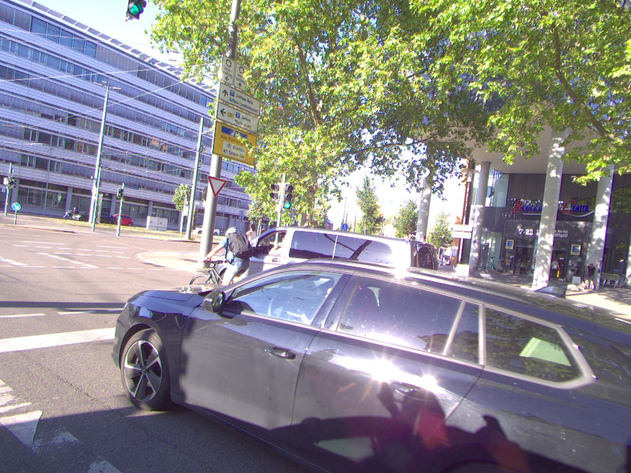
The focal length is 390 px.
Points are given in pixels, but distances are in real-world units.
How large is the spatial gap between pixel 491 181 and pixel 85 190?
181ft

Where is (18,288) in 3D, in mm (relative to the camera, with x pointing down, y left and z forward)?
(945, 5520, 7477)

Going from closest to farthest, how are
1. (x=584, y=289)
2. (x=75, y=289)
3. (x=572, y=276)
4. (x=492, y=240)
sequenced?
(x=75, y=289) → (x=584, y=289) → (x=572, y=276) → (x=492, y=240)

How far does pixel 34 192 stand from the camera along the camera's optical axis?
177 feet

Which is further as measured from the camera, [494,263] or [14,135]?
[14,135]

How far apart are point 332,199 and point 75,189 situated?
53.8m

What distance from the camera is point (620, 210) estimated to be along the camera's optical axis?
32.3 metres

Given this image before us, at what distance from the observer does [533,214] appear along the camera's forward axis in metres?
36.1

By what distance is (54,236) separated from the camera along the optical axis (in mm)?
21365

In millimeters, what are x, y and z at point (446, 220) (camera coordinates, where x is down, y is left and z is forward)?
(-2135, -18100, 52803)

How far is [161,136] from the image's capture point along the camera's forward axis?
65.8 m

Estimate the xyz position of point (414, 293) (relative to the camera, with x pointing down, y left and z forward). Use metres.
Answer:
(0.33, -0.60, 2.32)

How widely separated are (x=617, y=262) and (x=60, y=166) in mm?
65630

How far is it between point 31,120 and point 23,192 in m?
10.6

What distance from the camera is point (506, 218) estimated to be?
1476 inches

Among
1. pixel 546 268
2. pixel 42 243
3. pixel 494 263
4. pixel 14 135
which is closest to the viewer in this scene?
pixel 42 243

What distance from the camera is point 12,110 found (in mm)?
50778

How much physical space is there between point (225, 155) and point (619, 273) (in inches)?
1251

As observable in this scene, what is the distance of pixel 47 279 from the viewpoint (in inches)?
351

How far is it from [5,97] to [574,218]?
65.2 m

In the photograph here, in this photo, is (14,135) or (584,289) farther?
(14,135)

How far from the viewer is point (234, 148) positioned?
15.3 metres
